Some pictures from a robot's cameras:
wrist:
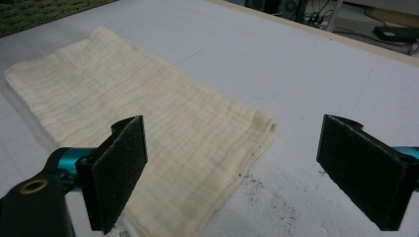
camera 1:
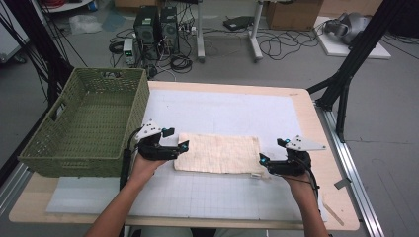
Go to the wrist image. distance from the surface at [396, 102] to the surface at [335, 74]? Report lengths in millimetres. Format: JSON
{"value_mm": 71}
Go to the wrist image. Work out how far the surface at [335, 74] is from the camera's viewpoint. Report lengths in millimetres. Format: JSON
{"value_mm": 274}
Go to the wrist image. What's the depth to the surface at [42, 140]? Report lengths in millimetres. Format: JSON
{"value_mm": 197}
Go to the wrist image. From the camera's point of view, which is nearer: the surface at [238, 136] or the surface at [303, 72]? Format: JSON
{"value": "surface at [238, 136]"}
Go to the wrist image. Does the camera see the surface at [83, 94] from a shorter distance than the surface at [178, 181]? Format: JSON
{"value": false}
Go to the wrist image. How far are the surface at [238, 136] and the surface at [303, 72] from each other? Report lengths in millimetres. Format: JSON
{"value_mm": 141}
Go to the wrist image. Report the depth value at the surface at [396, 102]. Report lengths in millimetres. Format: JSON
{"value_mm": 239}
